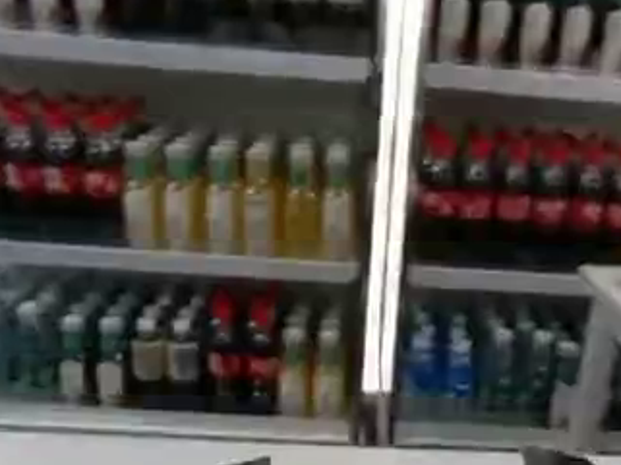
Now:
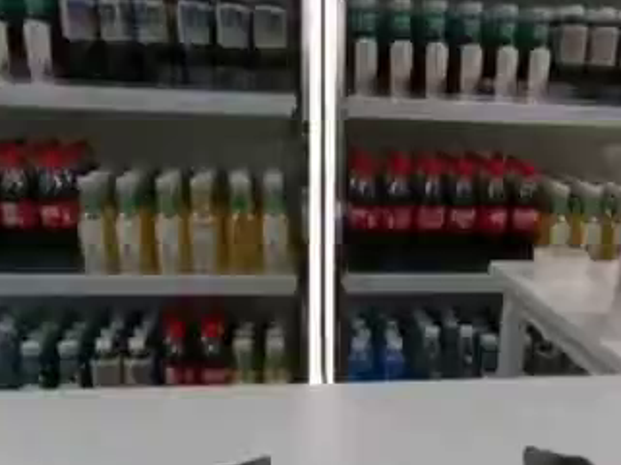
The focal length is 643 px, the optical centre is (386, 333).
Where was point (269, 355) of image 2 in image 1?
[322, 348]
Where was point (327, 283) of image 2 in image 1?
[391, 273]
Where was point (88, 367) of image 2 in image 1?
[129, 348]
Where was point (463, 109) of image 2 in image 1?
[561, 83]
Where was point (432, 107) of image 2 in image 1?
[525, 79]
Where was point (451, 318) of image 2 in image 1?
[526, 319]
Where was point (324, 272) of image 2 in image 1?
[387, 260]
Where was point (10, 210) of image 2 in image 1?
[53, 174]
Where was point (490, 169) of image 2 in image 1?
[585, 154]
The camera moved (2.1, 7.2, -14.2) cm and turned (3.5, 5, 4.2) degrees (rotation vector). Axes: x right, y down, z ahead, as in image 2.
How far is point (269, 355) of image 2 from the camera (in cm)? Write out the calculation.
In image 1: (322, 348)
Lens distortion: small
With the camera's turn undone = (322, 348) rotated by (-3.5, -5, -4.2) degrees = (267, 395)
Shift in y = 395 - 355 = 40 px
Pixels from centre = 395 - 333 = 62 px
Depth = (focal length × move down - pixels from centre × move ahead) / shift = (643 × 7.2 - 62 × (-14.2)) / 40 = (4629.6 - (-880.4)) / 40 = 5510 / 40 = 137.8 cm
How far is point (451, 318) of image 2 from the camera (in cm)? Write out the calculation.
In image 1: (526, 319)
Lens distortion: small
With the camera's turn undone = (526, 319) rotated by (-3.5, -5, -4.2) degrees = (468, 350)
Shift in y = 350 - 318 = 32 px
Pixels from centre = 350 - 333 = 17 px
Depth = (focal length × move down - pixels from centre × move ahead) / shift = (643 × 7.2 - 17 × (-14.2)) / 32 = (4629.6 - (-241.4)) / 32 = 4871 / 32 = 152.2 cm
